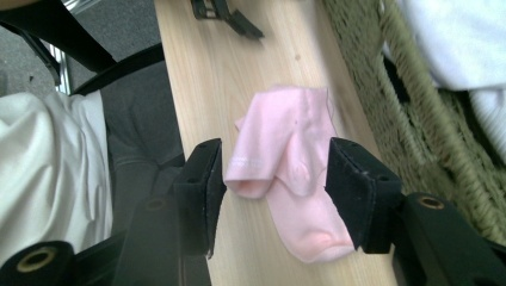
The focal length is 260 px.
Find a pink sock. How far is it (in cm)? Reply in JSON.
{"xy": [276, 171], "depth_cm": 26.2}
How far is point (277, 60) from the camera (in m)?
0.28
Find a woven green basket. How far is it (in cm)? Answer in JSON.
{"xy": [432, 151], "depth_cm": 14.2}
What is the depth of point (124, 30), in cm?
122.4
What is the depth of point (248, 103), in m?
0.28
